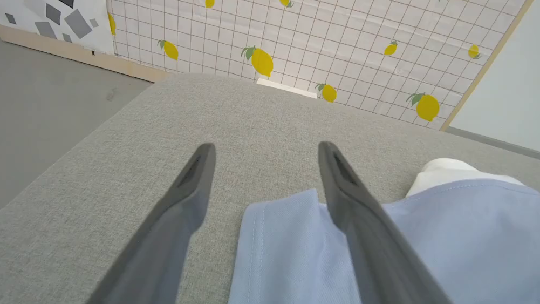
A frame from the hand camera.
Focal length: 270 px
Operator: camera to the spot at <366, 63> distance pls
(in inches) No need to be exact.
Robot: 32 in.
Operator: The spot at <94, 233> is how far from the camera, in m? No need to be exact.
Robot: 0.19 m.
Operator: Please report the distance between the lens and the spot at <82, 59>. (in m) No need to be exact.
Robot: 0.94 m.
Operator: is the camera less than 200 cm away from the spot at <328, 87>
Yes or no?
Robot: Yes.
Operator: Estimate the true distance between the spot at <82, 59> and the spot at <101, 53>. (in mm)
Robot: 97 mm.
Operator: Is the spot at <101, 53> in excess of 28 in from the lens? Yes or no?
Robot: Yes.
